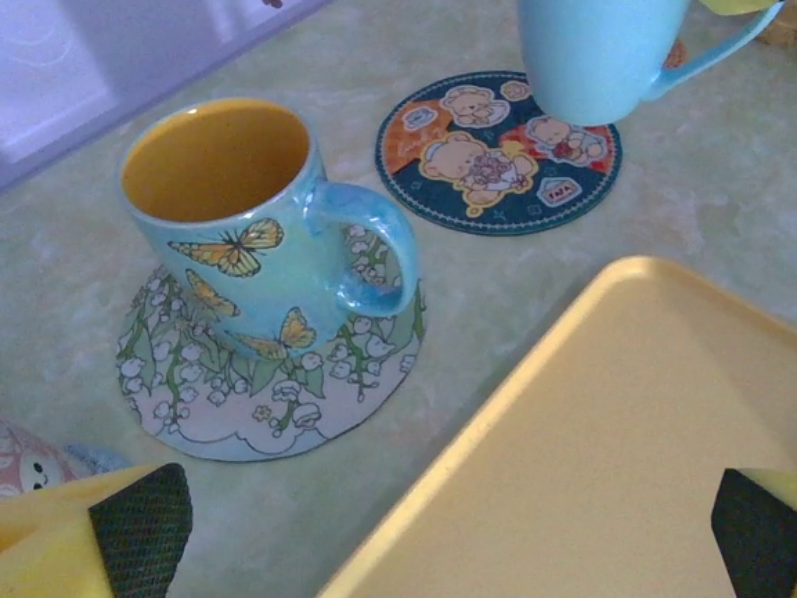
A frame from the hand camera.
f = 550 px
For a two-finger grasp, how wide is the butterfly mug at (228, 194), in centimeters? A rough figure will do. 8 centimeters
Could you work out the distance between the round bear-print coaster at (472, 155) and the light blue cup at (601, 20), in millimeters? 178 millimeters
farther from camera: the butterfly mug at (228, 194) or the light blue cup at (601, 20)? The butterfly mug
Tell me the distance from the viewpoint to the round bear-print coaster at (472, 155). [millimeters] 400 millimeters
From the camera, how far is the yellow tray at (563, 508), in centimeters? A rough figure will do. 25 centimeters
